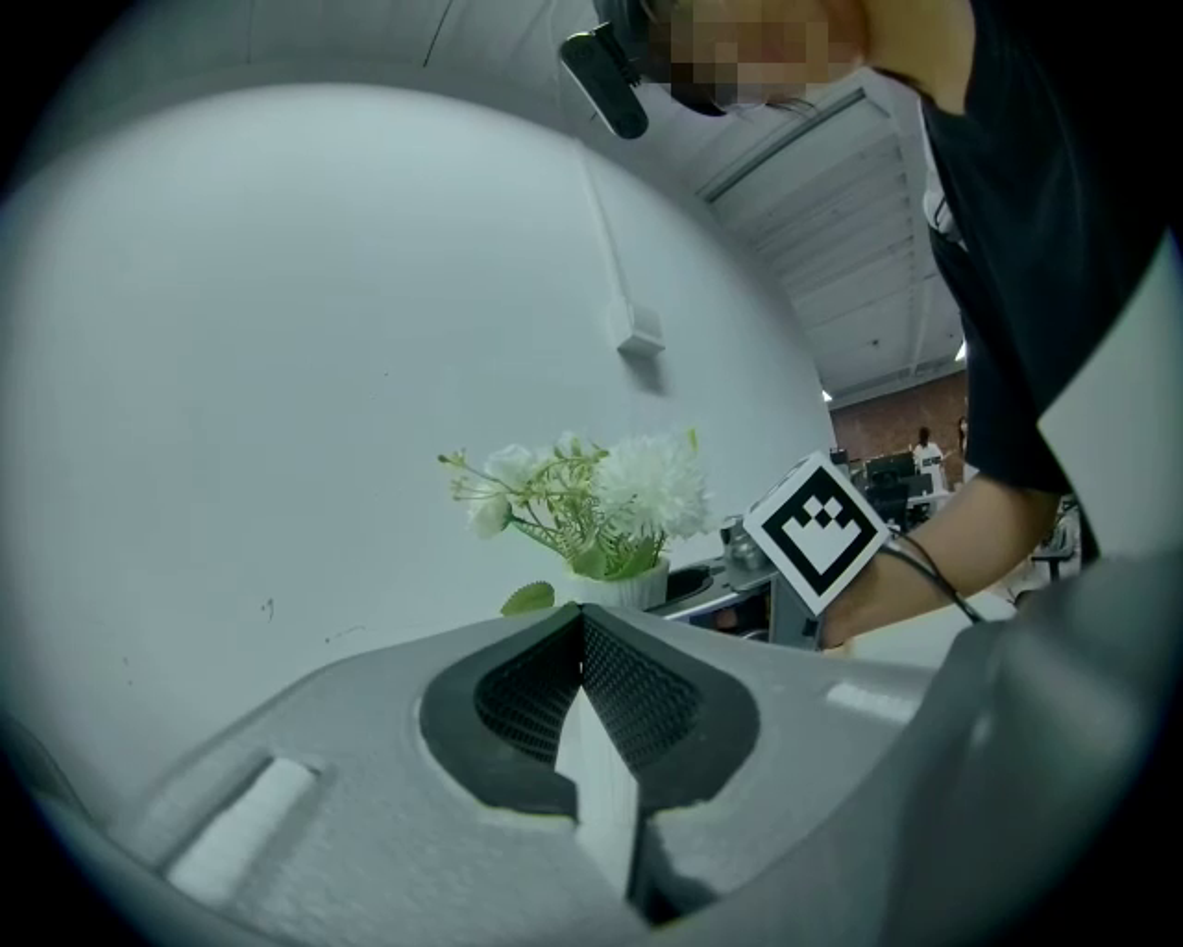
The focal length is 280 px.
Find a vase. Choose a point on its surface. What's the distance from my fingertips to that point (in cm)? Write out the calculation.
Where the fingertips would meet: pixel (611, 602), depth ≈ 11.0 cm
Vase: pixel (642, 592), depth ≈ 16.6 cm
Forward = object depth − fingertip depth = 16.6 − 11.0 = 5.6 cm
Right of the fingertips ≈ 2.3 cm
Down from the fingertips ≈ 2.2 cm
Distance = √(forward² + right² + down²) = √(5.6² + 2.3² + 2.2²) = 6.4 cm
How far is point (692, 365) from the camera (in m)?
0.552
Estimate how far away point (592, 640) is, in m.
0.095
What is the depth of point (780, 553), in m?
0.128
